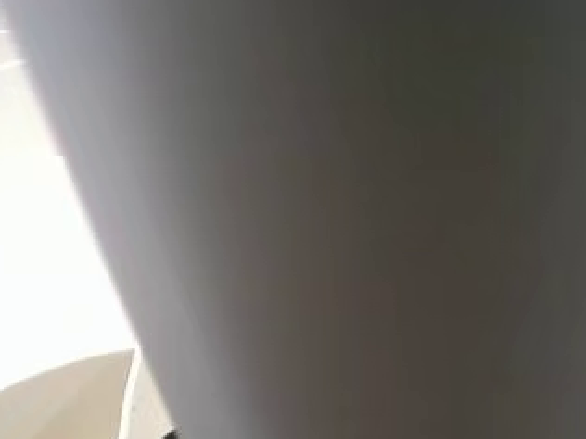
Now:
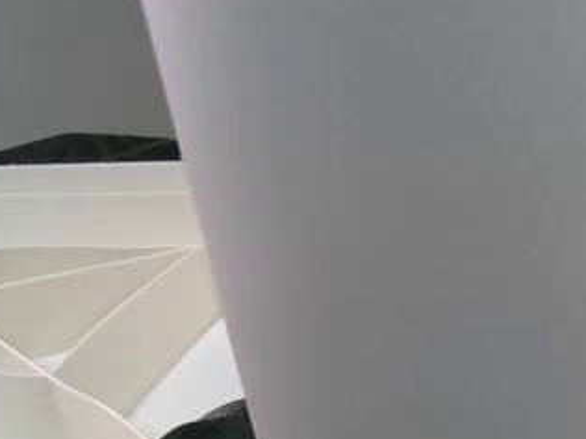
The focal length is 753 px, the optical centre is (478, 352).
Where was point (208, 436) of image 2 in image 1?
on the gripper
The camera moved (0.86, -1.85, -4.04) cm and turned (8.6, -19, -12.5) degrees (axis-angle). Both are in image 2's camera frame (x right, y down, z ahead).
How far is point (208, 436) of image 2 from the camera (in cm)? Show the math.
Match in image 1: it moves with the camera, so can't triangulate
Estimated depth ~ 7.5 cm
